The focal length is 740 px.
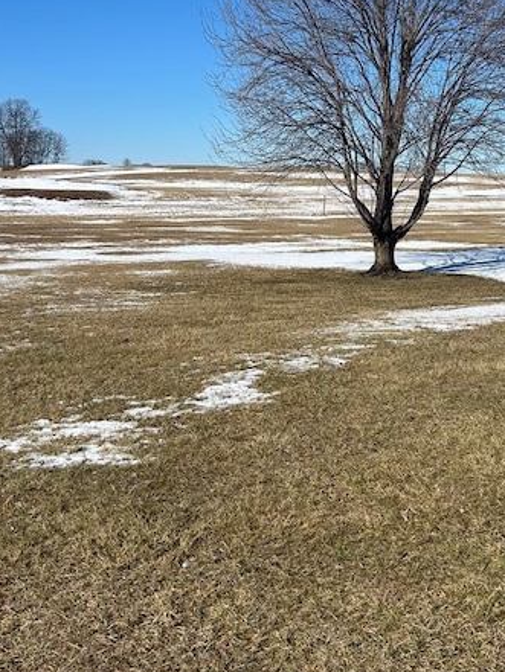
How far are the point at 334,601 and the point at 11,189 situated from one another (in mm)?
62579

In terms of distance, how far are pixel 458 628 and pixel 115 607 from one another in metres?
1.52

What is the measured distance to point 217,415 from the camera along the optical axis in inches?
256

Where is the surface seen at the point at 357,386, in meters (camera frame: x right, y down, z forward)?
(1.02, 0.46, 7.16)

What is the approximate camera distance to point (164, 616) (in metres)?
3.54

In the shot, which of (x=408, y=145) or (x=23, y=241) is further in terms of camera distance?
(x=23, y=241)

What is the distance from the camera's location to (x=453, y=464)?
16.8ft

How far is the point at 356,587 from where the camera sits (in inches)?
145

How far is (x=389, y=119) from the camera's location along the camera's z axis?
14.7m

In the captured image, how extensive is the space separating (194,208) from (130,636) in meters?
53.3

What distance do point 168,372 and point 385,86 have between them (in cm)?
973

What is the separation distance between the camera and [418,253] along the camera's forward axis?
22.6 meters

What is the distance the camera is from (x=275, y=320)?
35.8 ft

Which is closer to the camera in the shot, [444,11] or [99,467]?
[99,467]

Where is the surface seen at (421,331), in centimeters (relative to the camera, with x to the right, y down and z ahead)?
(227, -7, 984)

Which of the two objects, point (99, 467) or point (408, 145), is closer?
point (99, 467)

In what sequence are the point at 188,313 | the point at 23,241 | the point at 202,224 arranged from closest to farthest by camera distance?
the point at 188,313
the point at 23,241
the point at 202,224

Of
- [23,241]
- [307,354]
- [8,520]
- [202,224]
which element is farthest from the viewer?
[202,224]

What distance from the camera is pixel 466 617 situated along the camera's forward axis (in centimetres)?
335

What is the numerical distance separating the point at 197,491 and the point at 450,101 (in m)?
12.2

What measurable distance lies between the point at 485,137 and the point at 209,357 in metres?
9.34

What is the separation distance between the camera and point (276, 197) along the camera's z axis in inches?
2447

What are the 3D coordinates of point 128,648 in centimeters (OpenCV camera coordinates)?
(-48, 124, 332)
